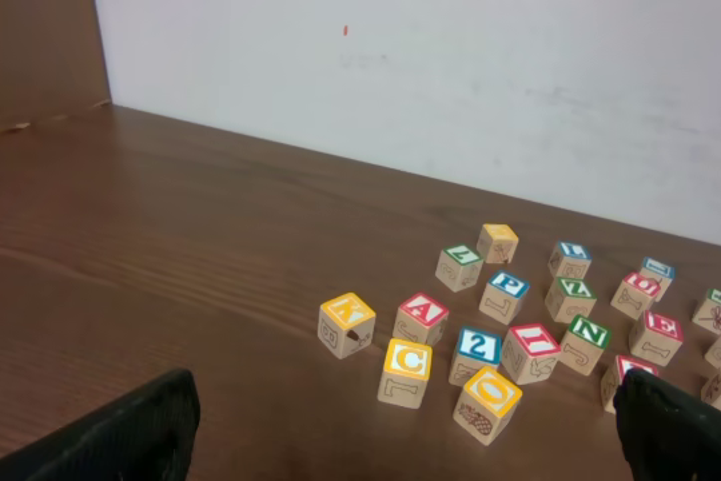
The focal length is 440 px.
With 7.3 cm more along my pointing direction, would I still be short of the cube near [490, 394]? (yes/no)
Yes.
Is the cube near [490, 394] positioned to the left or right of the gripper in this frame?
Right.
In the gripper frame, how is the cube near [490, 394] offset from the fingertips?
5.5 cm right, 13.4 cm down, 13.0 cm forward.
